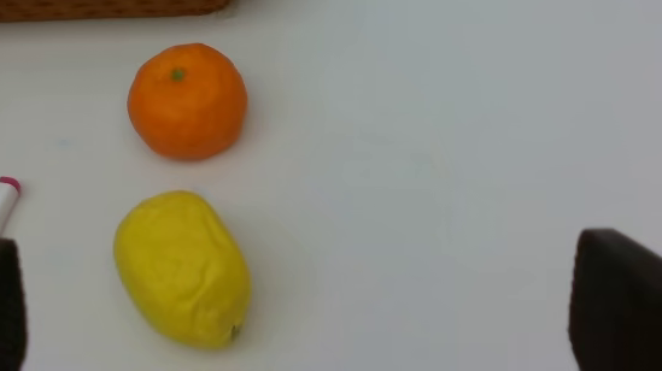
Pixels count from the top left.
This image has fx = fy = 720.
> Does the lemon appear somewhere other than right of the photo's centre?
yes
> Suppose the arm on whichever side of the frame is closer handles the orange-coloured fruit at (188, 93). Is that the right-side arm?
no
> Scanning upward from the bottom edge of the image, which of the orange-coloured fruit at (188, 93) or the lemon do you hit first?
the lemon
